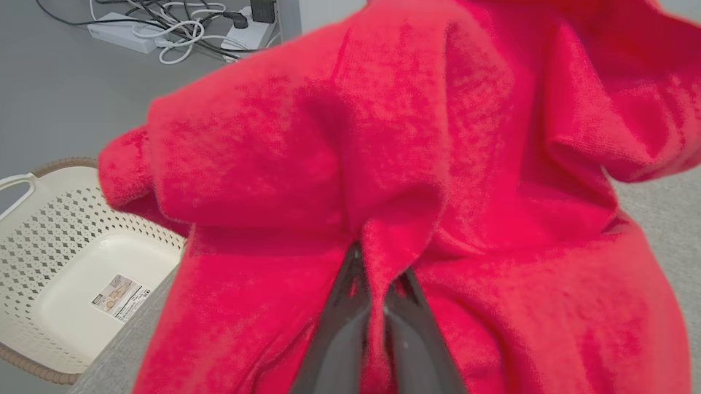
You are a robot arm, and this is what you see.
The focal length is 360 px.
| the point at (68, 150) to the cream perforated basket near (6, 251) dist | 337 mm |
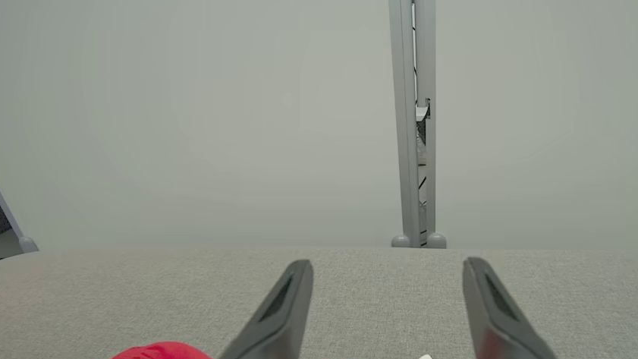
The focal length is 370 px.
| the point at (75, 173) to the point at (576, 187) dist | 1046 mm |
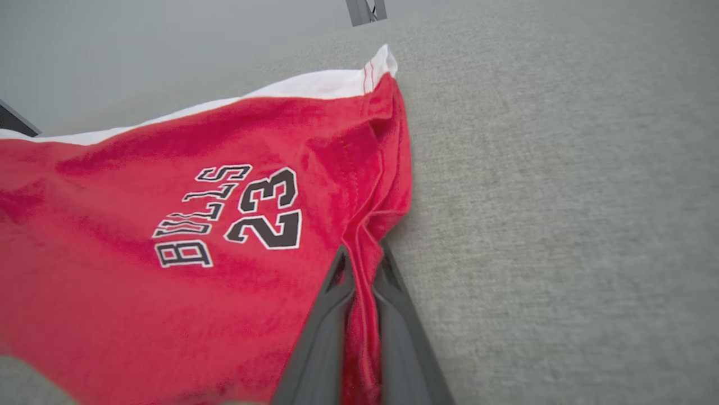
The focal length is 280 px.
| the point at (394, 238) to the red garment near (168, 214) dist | 104 mm |
